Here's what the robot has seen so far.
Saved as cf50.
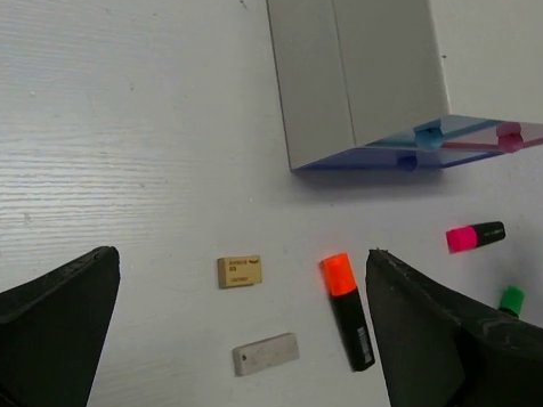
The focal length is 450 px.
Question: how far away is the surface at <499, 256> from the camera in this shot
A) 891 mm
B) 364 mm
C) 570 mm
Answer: C) 570 mm

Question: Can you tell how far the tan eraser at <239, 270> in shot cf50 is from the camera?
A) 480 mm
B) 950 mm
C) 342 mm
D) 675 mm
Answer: C) 342 mm

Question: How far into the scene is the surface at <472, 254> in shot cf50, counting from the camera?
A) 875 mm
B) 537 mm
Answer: B) 537 mm

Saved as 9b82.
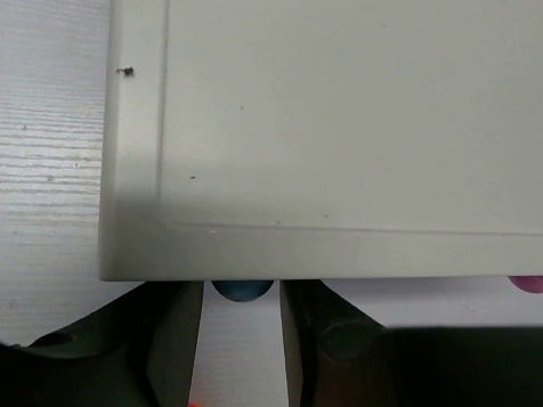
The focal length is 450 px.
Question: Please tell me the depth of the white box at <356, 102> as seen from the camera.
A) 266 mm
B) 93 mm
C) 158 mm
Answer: B) 93 mm

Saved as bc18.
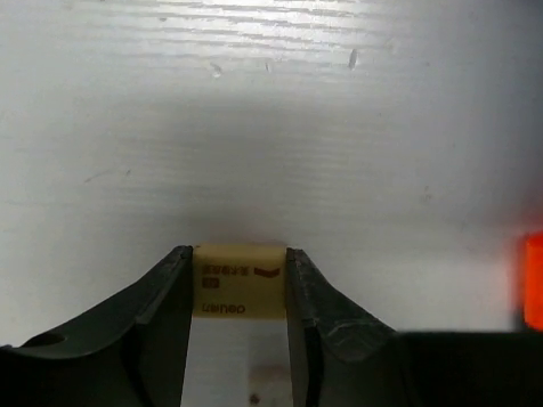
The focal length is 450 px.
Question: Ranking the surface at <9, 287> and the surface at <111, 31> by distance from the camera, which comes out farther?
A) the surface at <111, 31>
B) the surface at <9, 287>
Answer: B) the surface at <9, 287>

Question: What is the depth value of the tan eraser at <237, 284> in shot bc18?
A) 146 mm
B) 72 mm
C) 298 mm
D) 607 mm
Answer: A) 146 mm

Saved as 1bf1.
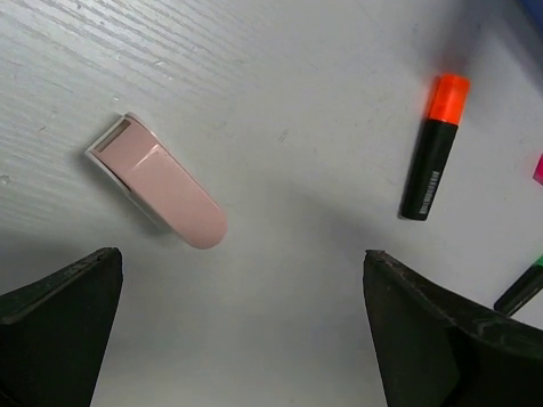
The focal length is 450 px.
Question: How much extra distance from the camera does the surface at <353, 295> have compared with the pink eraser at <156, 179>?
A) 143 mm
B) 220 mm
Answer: A) 143 mm

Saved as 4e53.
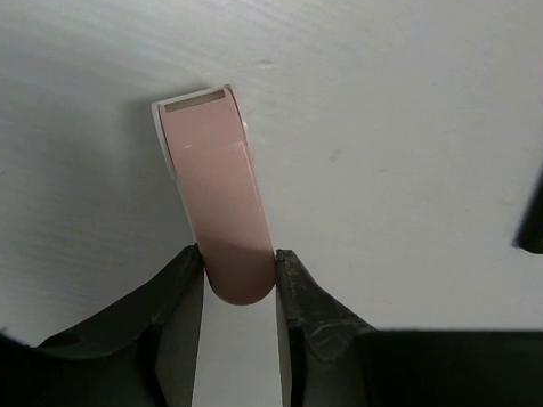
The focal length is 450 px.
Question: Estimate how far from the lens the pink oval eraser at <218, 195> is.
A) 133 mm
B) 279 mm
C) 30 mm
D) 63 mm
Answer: A) 133 mm

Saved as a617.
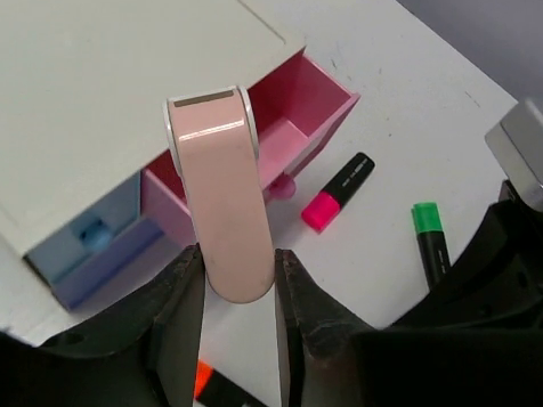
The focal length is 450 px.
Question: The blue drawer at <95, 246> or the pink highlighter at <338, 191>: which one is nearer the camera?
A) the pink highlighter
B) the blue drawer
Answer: B) the blue drawer

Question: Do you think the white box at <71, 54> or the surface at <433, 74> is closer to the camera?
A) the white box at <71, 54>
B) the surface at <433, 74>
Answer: A) the white box at <71, 54>

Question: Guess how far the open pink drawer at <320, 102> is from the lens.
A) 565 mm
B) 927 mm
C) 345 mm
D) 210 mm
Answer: C) 345 mm

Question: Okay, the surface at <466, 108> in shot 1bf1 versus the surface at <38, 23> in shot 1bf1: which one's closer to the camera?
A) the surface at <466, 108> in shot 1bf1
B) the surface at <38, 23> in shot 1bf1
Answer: B) the surface at <38, 23> in shot 1bf1

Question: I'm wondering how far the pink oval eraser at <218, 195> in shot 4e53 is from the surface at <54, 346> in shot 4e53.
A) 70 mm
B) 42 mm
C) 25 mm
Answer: A) 70 mm

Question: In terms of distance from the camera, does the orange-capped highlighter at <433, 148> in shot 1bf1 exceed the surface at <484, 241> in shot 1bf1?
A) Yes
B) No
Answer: B) No

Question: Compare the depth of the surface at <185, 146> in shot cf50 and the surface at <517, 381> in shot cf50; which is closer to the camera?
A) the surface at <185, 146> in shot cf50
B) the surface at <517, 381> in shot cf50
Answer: B) the surface at <517, 381> in shot cf50

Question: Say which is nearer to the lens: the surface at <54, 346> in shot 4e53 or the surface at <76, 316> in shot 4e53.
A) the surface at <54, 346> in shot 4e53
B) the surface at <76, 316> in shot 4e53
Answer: A) the surface at <54, 346> in shot 4e53

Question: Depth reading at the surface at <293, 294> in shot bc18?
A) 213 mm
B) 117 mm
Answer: B) 117 mm

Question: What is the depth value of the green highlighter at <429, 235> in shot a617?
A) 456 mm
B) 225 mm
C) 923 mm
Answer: A) 456 mm

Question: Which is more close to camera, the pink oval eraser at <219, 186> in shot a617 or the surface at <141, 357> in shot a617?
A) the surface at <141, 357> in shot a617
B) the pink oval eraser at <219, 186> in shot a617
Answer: A) the surface at <141, 357> in shot a617

